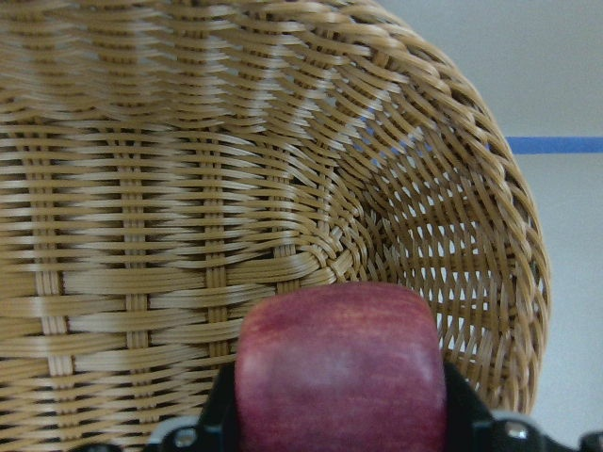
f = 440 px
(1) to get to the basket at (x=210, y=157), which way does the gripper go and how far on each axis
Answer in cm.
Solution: Your fingertips get to the basket at (x=210, y=157) if you move the hand 5.4 cm left, 8.6 cm up and 4.5 cm forward.
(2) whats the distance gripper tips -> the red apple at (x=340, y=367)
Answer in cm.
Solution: Distance from the claw tips to the red apple at (x=340, y=367) is estimated at 3.5 cm.
